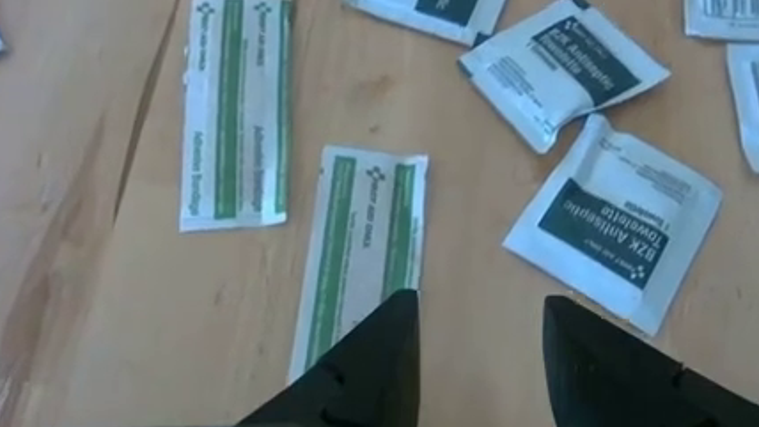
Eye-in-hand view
**Question:** Is your hand currently to the left of the green strip at (364, 241)? (Y/N)
**Answer:** N

**Question:** Is the white packet at (618, 220) within 40 mm of the gripper's fingertips by straight-line distance? (Y/N)
**Answer:** N

**Question:** gripper goes 200 mm forward, fingertips past the green strip at (364, 241)? (Y/N)
**Answer:** Y

